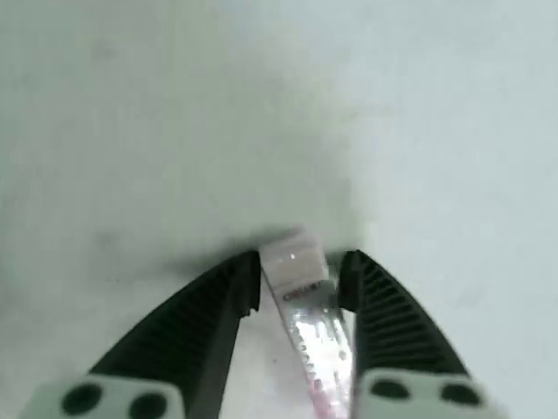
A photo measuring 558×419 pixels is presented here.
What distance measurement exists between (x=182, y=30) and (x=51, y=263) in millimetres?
72

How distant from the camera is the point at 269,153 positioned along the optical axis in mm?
113

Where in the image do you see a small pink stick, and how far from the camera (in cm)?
(306,330), 12.0 cm

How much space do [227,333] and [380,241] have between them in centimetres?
5.2

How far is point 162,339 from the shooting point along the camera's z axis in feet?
0.298

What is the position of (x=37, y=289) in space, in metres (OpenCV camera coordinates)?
(-0.067, 0.022, 0.115)

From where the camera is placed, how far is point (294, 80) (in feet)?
0.356

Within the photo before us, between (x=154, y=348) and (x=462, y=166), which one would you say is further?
(x=462, y=166)

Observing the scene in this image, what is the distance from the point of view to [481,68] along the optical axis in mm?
113

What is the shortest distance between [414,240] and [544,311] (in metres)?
0.054

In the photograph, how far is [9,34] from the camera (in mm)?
99

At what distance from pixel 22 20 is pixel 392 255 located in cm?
11.6

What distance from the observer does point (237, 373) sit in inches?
5.11

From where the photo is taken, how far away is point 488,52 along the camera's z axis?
0.112 meters

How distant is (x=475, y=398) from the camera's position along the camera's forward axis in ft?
0.256

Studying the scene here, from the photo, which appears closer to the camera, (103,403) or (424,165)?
(103,403)

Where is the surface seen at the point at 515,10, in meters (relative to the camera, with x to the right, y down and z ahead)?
(0.065, -0.055, 0.110)
